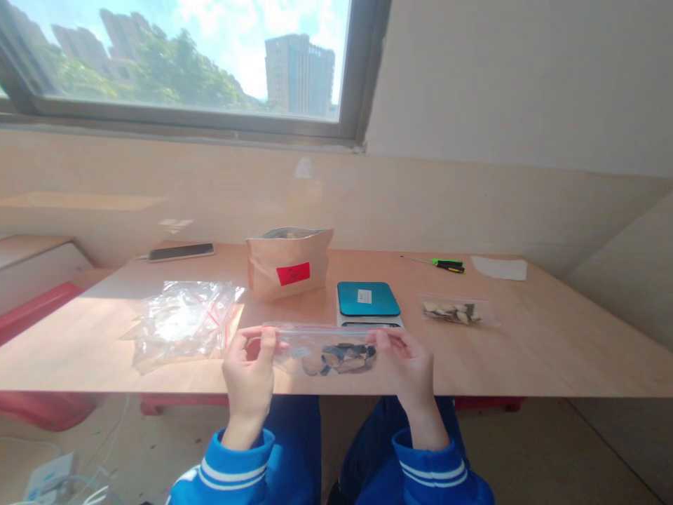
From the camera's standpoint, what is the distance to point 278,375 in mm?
352

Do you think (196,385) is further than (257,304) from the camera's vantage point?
No

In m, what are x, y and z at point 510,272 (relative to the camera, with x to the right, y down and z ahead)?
(0.527, 0.081, 0.688)

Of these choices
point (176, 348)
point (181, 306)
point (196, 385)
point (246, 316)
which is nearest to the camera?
point (196, 385)

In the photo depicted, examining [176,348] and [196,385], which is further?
[176,348]

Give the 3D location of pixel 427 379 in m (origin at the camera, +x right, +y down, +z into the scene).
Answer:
(0.106, 0.198, 0.261)

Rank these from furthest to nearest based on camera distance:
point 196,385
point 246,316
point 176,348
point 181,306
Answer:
point 246,316 → point 181,306 → point 176,348 → point 196,385

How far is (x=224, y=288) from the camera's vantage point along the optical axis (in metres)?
0.492

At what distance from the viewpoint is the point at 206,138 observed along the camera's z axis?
52.5 cm

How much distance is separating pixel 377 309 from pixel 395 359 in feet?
0.685

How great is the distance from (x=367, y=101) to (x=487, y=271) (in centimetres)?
67.5

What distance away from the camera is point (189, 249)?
66.8cm

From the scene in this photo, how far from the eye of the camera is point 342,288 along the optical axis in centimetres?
52.9

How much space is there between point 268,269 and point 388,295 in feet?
0.911

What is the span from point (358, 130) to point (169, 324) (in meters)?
0.669

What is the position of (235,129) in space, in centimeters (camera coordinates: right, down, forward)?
(-23.8, -38.2, 52.5)

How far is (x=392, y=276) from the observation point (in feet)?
2.046

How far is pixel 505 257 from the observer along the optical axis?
30.05 inches

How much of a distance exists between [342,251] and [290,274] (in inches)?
12.62

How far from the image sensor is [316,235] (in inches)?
16.24

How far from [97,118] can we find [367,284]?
2.527 feet

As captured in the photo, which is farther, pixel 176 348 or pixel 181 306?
pixel 181 306

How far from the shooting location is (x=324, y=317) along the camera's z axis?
467 millimetres
